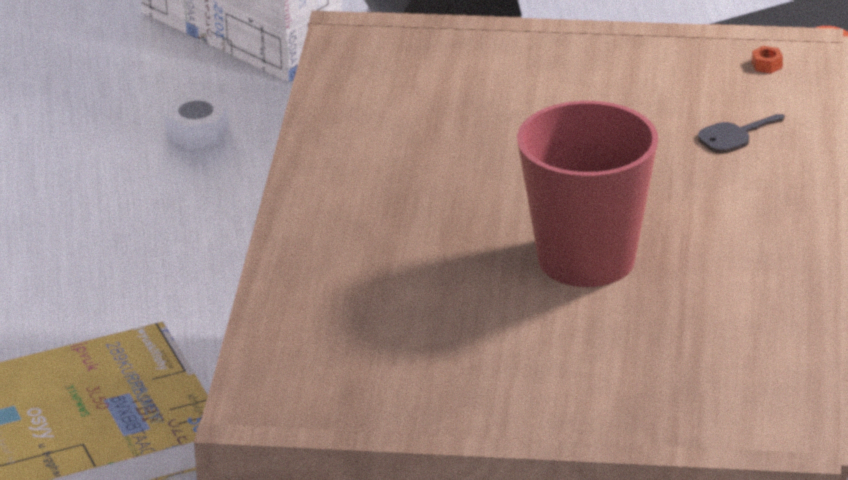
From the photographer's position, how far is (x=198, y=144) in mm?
2268

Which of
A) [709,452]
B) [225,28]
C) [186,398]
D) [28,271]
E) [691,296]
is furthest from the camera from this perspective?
[225,28]

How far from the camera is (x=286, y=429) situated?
1603 mm

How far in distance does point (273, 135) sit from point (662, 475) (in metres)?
0.764

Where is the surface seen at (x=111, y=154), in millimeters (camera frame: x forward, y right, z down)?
(2267, -217, -59)

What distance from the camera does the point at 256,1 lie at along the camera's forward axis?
7.631 feet

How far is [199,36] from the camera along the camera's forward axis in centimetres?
239.2

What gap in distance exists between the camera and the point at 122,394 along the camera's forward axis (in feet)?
6.551

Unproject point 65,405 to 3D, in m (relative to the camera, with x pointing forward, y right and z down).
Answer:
(1.989, -0.218, 0.101)

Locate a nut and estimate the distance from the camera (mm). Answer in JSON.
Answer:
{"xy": [767, 59], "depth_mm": 1871}

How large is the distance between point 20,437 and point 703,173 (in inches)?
18.08

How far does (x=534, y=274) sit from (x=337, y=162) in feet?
0.507

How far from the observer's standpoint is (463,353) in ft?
5.424

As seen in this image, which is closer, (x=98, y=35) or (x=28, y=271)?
(x=28, y=271)

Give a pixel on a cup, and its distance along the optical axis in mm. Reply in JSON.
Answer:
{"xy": [587, 188], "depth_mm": 1654}

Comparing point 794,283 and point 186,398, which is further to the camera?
point 186,398

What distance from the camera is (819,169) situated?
1789mm

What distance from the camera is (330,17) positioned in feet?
6.356

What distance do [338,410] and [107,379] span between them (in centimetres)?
42.3
